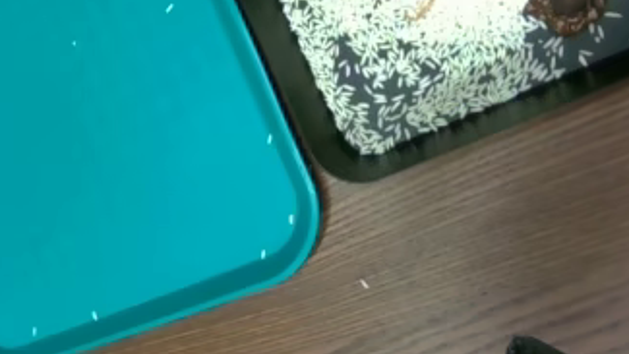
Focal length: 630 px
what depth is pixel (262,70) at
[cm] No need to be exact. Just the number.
35
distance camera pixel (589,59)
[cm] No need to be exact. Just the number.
33
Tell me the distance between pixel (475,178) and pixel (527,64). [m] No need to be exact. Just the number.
0.06
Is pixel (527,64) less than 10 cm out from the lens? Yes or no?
No.
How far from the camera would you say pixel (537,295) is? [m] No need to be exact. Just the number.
0.35
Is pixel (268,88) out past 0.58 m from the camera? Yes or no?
No.
